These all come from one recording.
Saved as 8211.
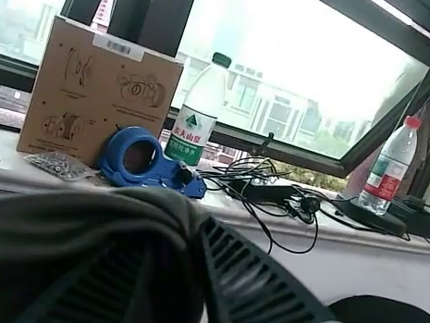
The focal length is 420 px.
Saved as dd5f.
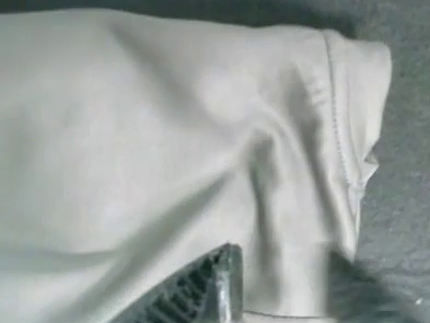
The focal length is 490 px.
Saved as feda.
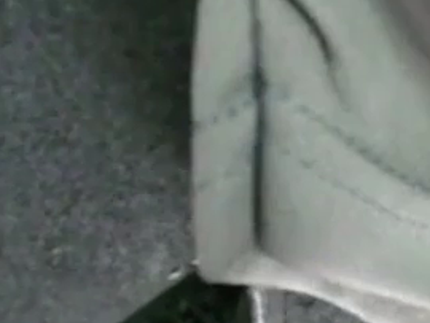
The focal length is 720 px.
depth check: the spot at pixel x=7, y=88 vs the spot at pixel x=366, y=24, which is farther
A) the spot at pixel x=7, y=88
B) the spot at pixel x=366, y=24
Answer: A) the spot at pixel x=7, y=88
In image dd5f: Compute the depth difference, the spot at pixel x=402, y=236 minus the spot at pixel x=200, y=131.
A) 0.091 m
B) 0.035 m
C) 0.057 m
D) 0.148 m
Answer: C) 0.057 m
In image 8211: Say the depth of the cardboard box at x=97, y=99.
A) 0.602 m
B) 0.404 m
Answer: A) 0.602 m
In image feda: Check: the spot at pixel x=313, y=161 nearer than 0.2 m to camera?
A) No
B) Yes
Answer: B) Yes
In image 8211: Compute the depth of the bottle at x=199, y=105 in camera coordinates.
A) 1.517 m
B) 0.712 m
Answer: B) 0.712 m
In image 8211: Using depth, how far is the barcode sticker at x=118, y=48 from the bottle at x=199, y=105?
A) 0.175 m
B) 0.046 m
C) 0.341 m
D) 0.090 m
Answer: A) 0.175 m
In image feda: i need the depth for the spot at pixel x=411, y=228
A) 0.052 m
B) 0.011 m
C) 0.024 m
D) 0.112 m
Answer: D) 0.112 m
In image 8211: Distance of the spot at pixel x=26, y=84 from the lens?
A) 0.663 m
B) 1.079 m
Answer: A) 0.663 m
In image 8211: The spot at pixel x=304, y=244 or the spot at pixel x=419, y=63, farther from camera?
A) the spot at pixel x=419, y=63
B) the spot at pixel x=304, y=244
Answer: A) the spot at pixel x=419, y=63
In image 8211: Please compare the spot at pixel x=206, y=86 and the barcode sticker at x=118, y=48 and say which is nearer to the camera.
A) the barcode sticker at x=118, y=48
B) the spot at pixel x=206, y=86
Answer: A) the barcode sticker at x=118, y=48
